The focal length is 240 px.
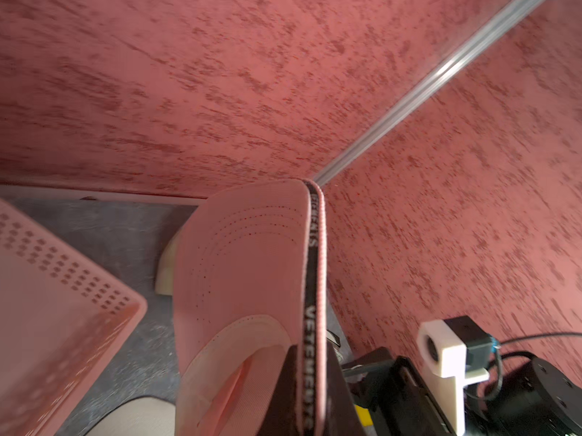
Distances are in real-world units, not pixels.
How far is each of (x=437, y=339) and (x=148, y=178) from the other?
568 mm

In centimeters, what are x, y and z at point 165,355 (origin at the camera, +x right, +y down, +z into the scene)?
(-20.5, 21.2, 42.4)

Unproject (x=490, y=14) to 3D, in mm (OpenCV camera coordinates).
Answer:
(483, -461, 550)

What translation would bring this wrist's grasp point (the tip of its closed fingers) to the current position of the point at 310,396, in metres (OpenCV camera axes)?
(-0.003, -0.006, -0.031)

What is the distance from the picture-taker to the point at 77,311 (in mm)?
372

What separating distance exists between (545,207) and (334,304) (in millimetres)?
636

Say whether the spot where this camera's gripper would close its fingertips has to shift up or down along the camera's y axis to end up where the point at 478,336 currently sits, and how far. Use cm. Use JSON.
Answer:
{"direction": "down", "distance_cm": 3.9}

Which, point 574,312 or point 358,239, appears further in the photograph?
point 358,239

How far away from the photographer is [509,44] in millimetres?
579

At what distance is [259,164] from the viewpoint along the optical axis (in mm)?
670

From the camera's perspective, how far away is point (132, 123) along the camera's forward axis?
1.358 ft

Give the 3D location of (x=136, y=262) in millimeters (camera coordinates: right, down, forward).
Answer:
(-276, 75, 467)

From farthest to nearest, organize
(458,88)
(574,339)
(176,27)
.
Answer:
(458,88) → (574,339) → (176,27)

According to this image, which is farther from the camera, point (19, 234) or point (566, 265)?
point (566, 265)

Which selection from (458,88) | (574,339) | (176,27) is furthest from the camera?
(458,88)

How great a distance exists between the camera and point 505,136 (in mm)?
583

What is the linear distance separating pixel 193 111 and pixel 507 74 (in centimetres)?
75.5

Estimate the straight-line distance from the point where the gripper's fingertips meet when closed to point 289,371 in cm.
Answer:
2.0

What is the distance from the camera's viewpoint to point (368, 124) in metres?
0.741

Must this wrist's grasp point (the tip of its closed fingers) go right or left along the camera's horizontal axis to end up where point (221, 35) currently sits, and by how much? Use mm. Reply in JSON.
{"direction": "left", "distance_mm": 103}

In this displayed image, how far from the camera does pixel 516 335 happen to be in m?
0.567

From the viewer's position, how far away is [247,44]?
0.374 meters

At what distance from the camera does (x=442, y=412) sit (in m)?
0.213

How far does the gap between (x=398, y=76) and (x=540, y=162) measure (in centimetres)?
39.3

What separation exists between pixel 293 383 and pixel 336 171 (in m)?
0.822

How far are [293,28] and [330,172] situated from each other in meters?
0.516

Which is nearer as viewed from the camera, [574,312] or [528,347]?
[574,312]
